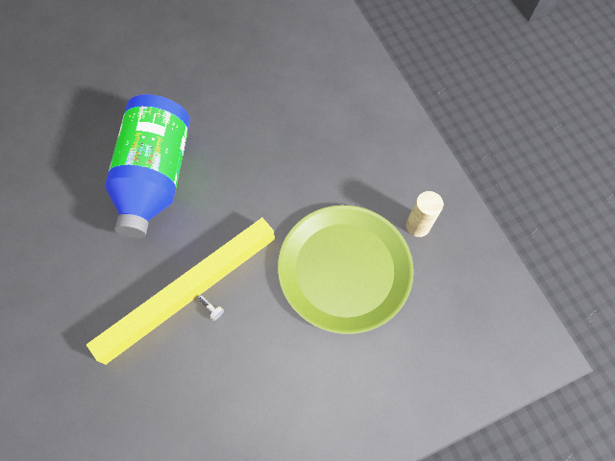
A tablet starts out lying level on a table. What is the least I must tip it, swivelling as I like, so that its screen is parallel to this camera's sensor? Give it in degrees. 23
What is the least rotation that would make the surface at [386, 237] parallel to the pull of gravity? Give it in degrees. 64
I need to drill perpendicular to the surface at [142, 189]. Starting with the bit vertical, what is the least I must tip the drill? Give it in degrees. 44
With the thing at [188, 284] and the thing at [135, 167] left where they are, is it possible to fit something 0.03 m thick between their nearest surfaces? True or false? True
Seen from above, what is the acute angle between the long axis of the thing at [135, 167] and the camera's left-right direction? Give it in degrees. 85
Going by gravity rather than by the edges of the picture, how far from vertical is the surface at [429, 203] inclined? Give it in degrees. 90
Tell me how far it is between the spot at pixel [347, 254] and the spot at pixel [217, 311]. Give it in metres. 0.15
